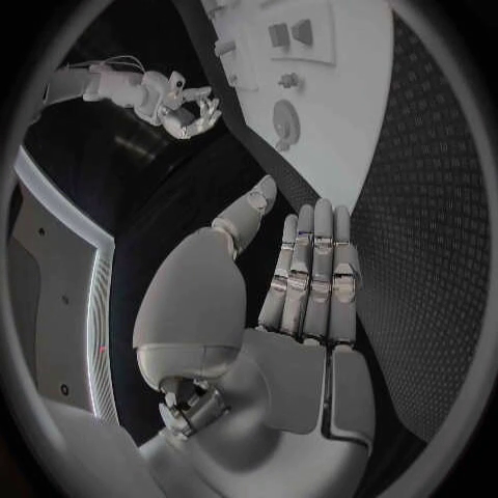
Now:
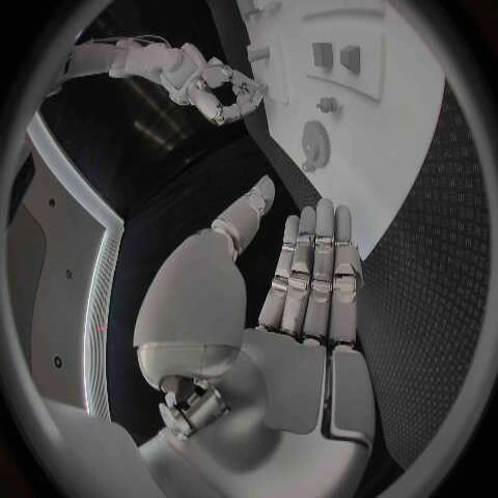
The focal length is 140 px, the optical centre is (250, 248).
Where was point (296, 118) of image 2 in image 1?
[266, 102]
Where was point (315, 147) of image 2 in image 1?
[286, 125]
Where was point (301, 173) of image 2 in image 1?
[278, 155]
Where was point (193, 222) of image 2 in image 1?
[183, 226]
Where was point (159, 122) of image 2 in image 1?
[139, 133]
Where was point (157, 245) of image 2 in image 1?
[149, 255]
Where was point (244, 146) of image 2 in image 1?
[226, 143]
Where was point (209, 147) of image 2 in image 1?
[191, 150]
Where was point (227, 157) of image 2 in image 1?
[210, 156]
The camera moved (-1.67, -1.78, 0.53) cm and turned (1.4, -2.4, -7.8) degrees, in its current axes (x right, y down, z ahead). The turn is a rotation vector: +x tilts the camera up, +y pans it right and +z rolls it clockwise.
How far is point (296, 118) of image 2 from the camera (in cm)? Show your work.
Match in image 1: (266, 102)
Lens distortion: too large to triangulate
Depth by eye ≈ 21.1 cm
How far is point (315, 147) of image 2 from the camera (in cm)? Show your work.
Match in image 1: (286, 125)
Lens distortion: too large to triangulate
Depth by eye ≈ 17.6 cm
